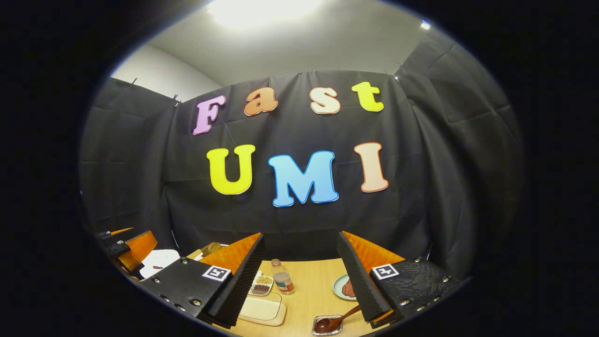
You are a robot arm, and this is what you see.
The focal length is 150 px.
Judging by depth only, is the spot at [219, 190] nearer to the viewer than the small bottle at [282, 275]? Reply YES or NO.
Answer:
NO
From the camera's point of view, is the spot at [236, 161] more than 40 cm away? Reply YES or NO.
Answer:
YES
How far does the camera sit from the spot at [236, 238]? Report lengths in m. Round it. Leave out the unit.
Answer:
0.74
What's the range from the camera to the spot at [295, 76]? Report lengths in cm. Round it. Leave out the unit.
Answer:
87
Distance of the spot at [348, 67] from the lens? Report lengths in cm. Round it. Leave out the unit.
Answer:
163
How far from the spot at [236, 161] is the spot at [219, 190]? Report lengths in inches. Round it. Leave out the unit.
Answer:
9
